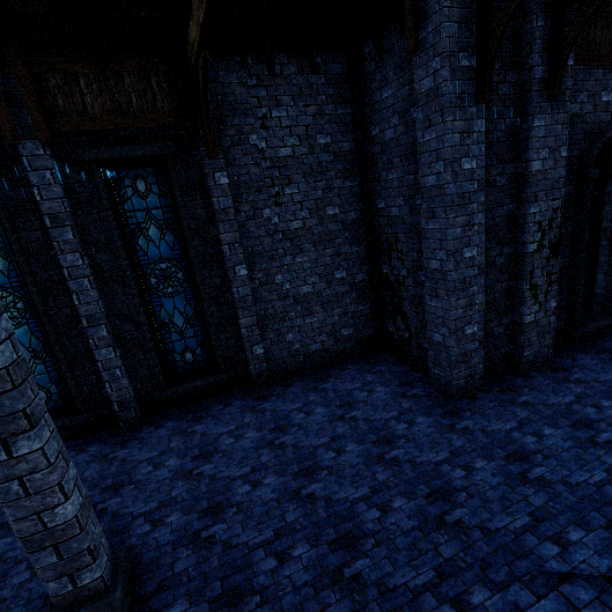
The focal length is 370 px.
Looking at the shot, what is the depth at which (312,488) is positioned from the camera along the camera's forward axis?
5549 mm

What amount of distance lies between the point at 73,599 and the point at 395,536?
3.62 metres

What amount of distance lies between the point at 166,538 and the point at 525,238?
26.3 ft

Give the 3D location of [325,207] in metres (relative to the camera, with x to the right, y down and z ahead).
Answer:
(0.50, -2.32, 9.01)

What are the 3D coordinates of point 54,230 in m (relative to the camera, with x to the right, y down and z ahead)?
(-4.59, -1.35, 7.25)

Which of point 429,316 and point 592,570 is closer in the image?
point 592,570

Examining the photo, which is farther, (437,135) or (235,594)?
(437,135)

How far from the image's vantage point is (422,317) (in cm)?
815

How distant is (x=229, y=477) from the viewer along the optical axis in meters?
6.15

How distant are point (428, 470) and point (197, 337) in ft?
19.5

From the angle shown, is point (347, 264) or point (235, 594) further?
point (347, 264)

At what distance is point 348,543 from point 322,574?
1.68 ft

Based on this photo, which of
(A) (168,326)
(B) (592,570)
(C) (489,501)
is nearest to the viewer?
(B) (592,570)

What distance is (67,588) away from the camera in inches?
148

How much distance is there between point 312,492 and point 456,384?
11.8 feet

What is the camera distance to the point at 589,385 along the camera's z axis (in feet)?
22.8

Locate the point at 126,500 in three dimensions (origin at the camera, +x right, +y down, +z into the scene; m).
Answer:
(-2.91, 3.19, 6.04)

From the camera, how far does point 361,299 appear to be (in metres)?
9.81

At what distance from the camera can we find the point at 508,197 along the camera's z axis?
706 centimetres

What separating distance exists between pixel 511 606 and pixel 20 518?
4.87m

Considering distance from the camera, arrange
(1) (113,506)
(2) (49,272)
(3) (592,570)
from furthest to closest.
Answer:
(2) (49,272), (1) (113,506), (3) (592,570)

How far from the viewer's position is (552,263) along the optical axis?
7.43 metres

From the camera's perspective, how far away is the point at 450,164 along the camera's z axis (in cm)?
614
